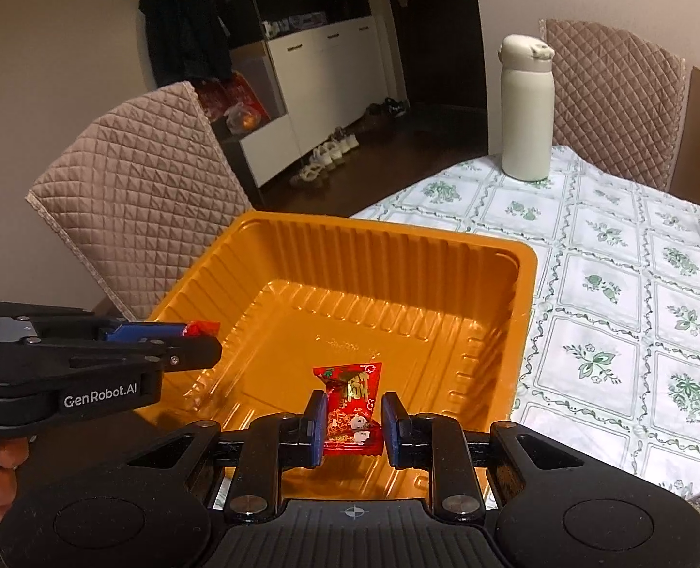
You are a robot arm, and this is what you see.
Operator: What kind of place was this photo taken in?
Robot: Inside a home, at a table
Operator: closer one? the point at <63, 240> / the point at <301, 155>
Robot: The point at <63, 240> is nearer the lens.
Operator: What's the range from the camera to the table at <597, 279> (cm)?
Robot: It's about 28.1 cm away.
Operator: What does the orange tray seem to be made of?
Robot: It seems to be made of plastic.
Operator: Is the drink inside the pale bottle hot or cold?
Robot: I can't tell the temperature of anything inside the bottle from this photo.
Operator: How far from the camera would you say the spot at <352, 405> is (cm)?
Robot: Approximately 14.0 cm.
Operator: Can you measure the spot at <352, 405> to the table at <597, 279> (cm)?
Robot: It's about 27.4 cm.
